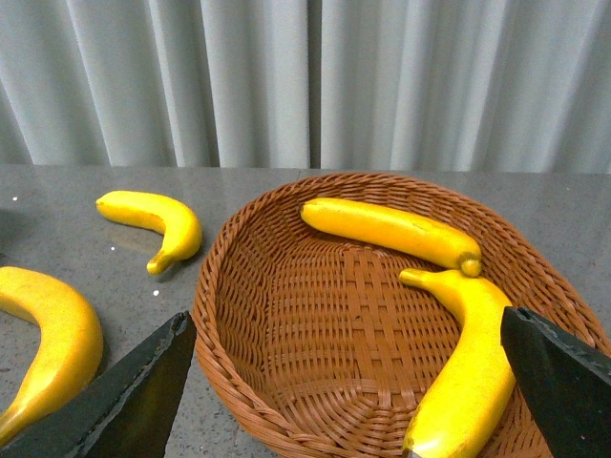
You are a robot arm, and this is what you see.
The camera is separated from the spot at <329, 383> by 10.1 inches.
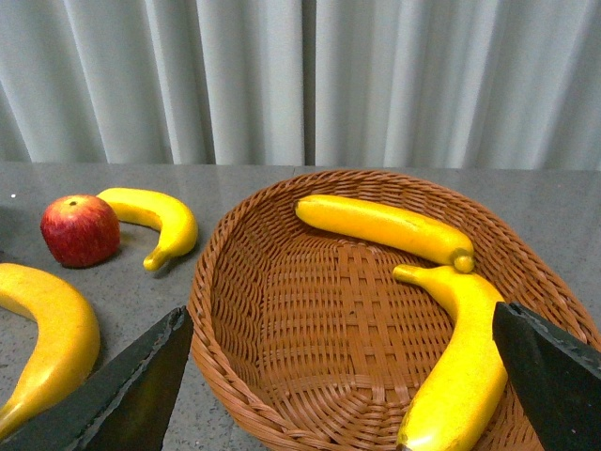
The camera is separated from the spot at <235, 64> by 22.7 inches.
